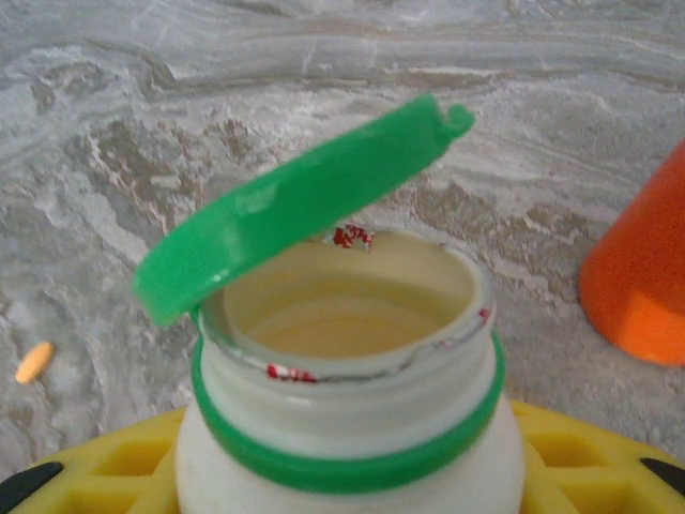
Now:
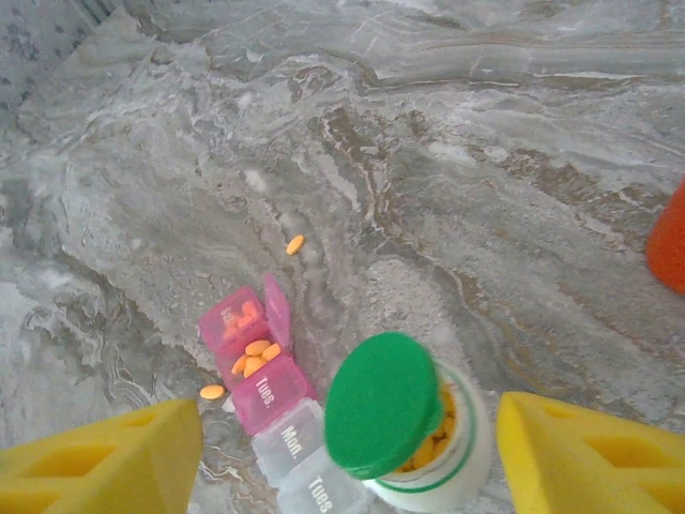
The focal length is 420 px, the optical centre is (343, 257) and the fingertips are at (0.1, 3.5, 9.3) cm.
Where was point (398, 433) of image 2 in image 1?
out of view
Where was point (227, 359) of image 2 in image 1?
out of view
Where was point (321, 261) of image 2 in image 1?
[88, 388]
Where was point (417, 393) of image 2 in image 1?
out of view
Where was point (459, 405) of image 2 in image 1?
out of view
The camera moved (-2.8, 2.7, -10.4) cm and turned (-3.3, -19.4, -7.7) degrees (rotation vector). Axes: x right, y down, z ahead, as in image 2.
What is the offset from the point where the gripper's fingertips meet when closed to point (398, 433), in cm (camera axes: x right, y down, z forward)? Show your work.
Match in image 1: out of view, so can't triangulate
Depth ≈ 10.4 cm
Right of the camera = (x - centre x) * depth / focal length = (398 - 343) * 10.4 / 420 = 1.4 cm
Down from the camera = (y - centre y) * depth / focal length = (433 - 257) * 10.4 / 420 = 4.4 cm
From the fingertips = (right, down, depth) - fingertips = (1.4, 4.4, 10.4) - (0.1, 3.5, 9.3) = (1.3, 0.9, 1.1) cm
Between the fingers? maybe
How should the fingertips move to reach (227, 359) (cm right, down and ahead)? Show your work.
Match in image 1: out of view, so can't triangulate
Depth ≈ 24.9 cm
Right of the camera = (x - centre x) * depth / focal length = (227 - 343) * 24.9 / 420 = -6.9 cm
Down from the camera = (y - centre y) * depth / focal length = (359 - 257) * 24.9 / 420 = 6.0 cm
From the fingertips = (right, down, depth) - fingertips = (-6.9, 6.0, 24.9) - (0.1, 3.5, 9.3) = (-7.0, 2.5, 15.6) cm
Between the fingers? no
